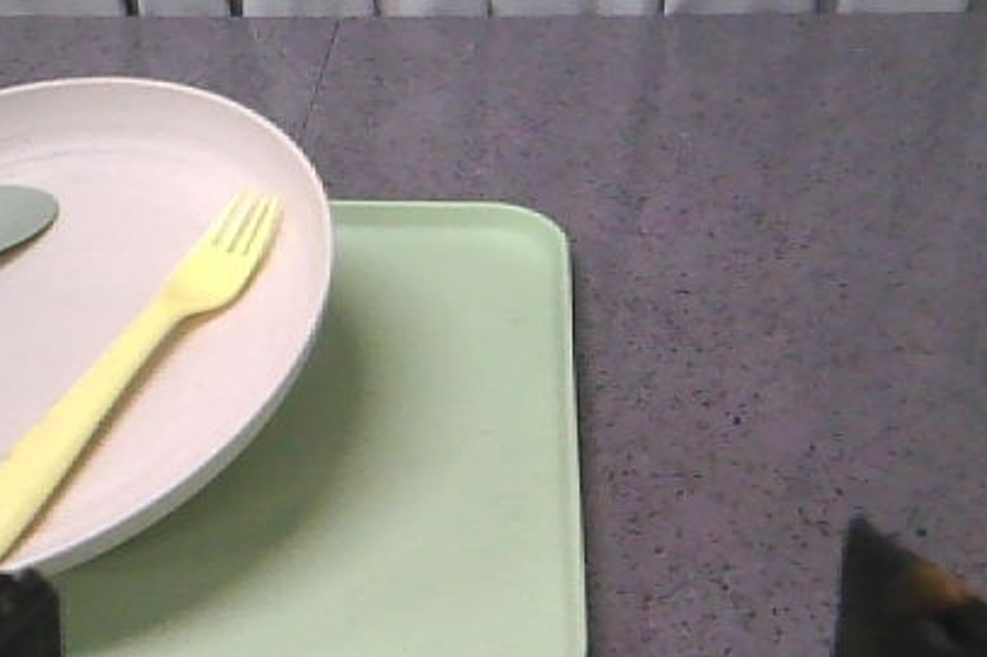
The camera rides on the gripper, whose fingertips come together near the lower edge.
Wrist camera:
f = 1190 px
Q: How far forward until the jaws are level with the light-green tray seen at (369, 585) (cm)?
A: ~21.2 centimetres
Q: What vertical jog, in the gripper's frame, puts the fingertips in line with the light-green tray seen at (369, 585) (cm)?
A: down 13.0 centimetres
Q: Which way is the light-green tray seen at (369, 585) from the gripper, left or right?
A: left
